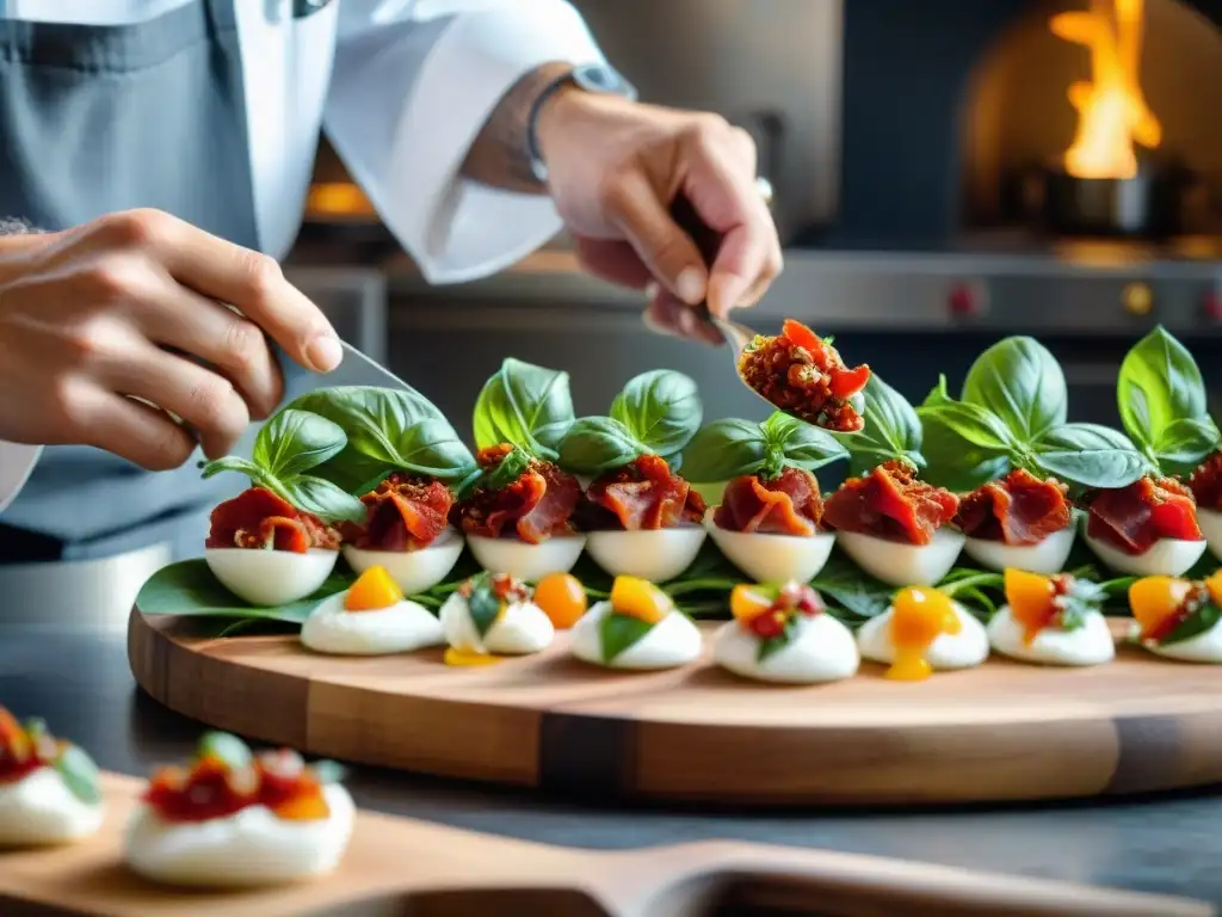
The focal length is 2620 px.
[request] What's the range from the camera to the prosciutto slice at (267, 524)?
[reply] about 877 millimeters
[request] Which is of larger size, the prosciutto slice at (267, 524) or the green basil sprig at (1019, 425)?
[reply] the green basil sprig
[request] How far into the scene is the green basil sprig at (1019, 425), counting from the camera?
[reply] about 947 millimeters
